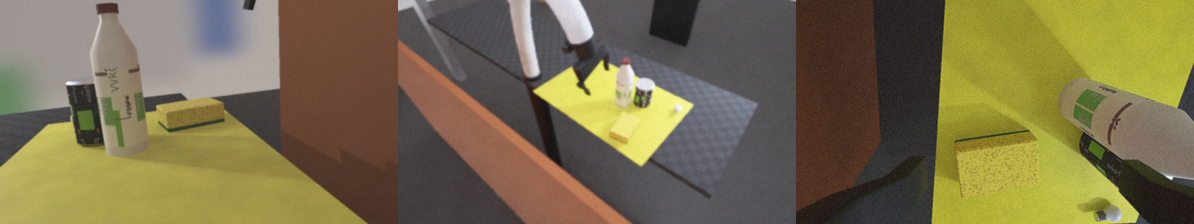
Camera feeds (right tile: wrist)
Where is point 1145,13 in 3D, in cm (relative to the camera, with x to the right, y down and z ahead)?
(21.5, -14.1, 34.3)

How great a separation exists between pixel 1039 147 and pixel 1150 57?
21.9 centimetres

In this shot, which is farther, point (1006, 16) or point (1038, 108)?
point (1038, 108)

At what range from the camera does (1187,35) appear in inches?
14.43

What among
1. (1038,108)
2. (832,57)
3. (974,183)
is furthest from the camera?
(832,57)

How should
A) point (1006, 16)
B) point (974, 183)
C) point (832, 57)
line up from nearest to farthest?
1. point (1006, 16)
2. point (974, 183)
3. point (832, 57)

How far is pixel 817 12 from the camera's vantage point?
0.593 metres

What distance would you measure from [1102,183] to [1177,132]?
10.26 inches

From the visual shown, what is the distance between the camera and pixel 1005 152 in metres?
0.327

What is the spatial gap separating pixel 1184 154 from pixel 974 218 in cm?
31.4

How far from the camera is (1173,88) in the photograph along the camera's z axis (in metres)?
0.392

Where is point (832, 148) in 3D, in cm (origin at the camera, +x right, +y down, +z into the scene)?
(-46.4, 10.2, 68.6)

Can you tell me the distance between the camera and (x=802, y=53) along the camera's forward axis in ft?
1.747

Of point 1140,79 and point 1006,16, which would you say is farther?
point 1140,79

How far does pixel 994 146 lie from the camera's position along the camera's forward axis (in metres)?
0.322

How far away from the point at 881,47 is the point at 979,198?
37.22 inches

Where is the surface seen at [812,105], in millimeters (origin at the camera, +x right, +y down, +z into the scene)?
(-438, -14, 582)

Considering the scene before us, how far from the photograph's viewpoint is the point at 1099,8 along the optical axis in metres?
0.329

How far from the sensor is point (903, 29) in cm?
107.3

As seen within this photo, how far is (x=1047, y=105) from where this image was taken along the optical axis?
14.14 inches

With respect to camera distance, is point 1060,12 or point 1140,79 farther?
point 1140,79

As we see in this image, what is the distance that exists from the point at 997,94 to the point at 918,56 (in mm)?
890

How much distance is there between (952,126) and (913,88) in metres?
0.892
